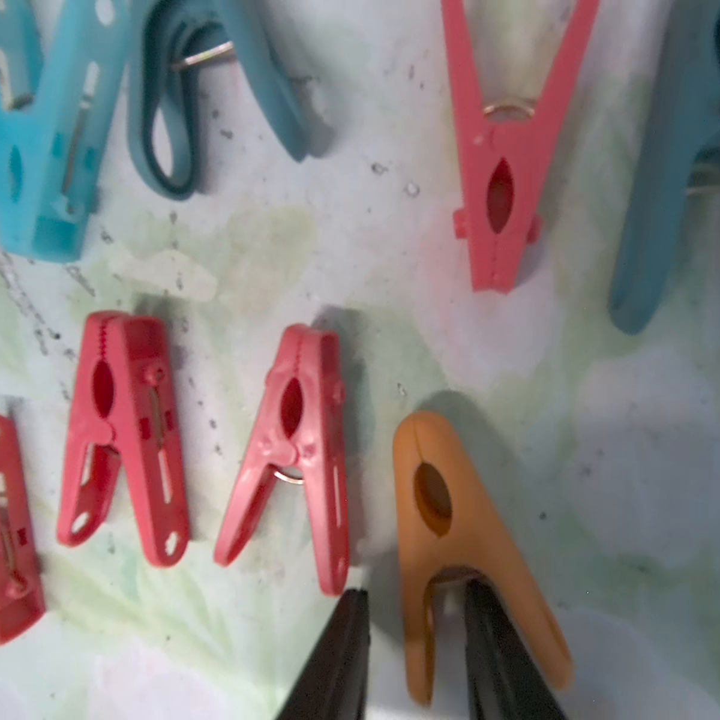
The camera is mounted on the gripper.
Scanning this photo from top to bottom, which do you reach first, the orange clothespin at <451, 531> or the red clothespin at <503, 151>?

the red clothespin

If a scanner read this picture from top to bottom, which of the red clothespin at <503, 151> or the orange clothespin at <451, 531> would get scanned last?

the orange clothespin

